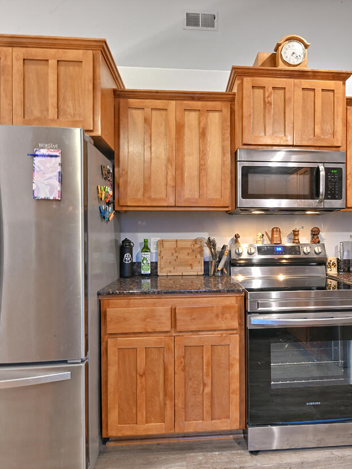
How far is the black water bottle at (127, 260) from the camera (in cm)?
206.2
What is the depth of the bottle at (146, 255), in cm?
211.9
